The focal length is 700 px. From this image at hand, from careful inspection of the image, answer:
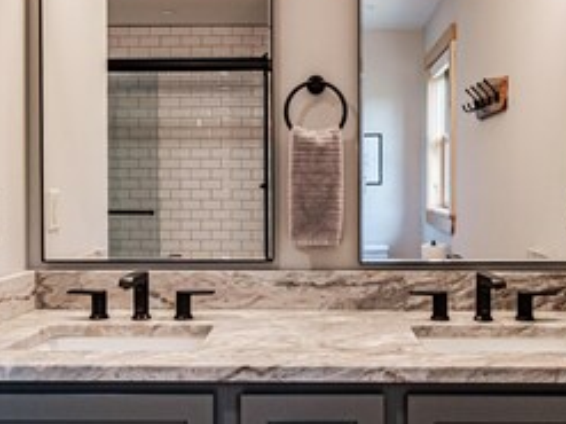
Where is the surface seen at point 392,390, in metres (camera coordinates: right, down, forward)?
(0.21, 0.34, 1.34)

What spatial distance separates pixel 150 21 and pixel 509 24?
3.26 ft

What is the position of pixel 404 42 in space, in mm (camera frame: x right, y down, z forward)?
(340, -471, 1924)

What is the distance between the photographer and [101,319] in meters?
1.82

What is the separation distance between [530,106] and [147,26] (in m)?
1.08

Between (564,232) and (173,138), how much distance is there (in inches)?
43.9

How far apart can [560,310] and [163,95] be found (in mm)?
1241

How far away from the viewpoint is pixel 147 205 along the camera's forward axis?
196 cm

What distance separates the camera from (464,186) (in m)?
1.93

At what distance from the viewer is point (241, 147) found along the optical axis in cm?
197

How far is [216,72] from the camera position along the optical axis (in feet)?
6.41

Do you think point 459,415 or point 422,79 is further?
point 422,79

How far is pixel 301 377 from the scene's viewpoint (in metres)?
1.33

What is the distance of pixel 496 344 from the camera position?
68.4 inches

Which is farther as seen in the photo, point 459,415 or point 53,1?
point 53,1

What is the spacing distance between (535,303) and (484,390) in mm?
656

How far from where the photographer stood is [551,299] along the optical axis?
6.25 feet

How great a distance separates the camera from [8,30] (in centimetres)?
183

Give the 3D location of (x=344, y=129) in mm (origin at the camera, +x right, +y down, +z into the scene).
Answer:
(176, -232, 1948)

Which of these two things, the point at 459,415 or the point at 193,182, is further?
the point at 193,182

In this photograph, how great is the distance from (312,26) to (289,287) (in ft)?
2.39
